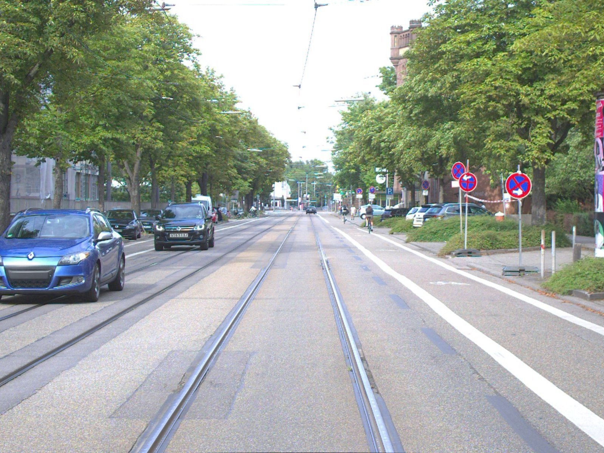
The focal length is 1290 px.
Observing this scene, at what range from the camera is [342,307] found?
19.5 metres

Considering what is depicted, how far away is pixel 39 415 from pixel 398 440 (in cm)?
262

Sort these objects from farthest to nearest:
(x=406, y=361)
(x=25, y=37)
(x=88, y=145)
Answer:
(x=88, y=145) → (x=25, y=37) → (x=406, y=361)

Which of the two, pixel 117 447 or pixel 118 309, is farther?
pixel 118 309

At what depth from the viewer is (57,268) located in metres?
20.1

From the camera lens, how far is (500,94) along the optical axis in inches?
1612

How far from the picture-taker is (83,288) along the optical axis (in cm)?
2022

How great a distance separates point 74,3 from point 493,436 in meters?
32.0

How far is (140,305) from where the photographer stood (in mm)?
19572

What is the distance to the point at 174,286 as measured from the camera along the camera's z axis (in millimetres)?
24371

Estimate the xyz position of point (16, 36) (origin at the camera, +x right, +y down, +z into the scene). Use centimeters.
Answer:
(-704, -465, 3181)

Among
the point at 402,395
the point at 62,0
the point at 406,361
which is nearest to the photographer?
the point at 402,395

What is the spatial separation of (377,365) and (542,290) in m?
13.0

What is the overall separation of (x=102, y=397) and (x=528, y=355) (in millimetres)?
5158

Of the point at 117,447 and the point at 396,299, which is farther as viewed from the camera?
the point at 396,299

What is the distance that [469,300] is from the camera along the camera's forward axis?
21.1 metres

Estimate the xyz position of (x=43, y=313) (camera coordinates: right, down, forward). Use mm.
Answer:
(-3570, 1198, 17887)

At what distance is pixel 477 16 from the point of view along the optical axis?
43253mm

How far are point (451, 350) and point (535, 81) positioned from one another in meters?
29.9

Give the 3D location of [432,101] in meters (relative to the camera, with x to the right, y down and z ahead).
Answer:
(6.98, -6.67, 69.45)

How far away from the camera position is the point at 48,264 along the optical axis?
20.1 m

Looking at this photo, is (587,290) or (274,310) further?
(587,290)

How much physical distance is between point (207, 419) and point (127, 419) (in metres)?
0.57
